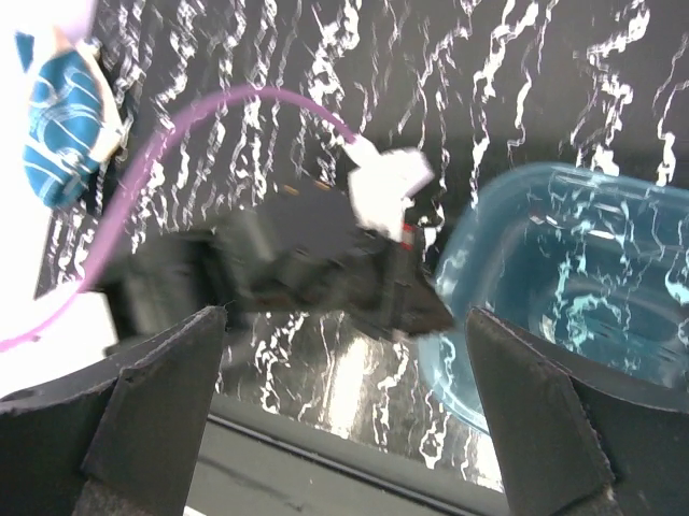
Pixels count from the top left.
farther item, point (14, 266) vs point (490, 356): point (14, 266)
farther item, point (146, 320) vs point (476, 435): point (476, 435)
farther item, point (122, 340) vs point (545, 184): point (545, 184)
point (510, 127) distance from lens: 46.3 cm
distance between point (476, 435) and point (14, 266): 81.3 cm
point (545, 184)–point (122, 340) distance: 40.6 cm
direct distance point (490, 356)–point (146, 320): 20.6 cm
